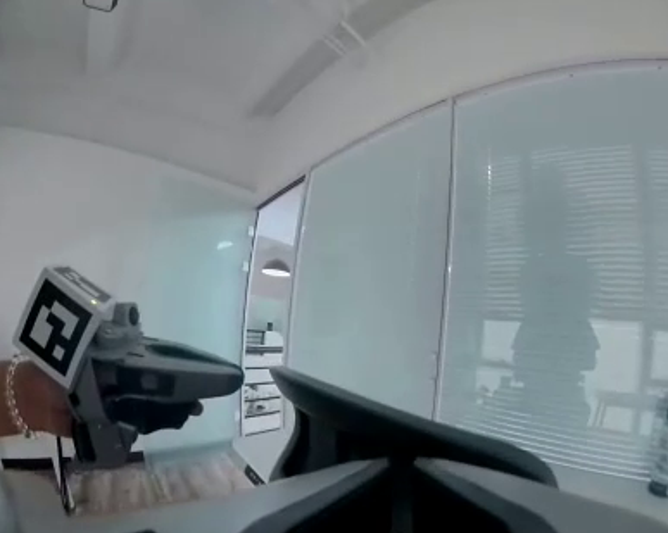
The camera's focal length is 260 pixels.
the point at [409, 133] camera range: 52in
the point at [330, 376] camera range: 52in
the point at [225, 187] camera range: 107in
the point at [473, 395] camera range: 28in
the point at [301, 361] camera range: 63in
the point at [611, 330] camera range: 17in
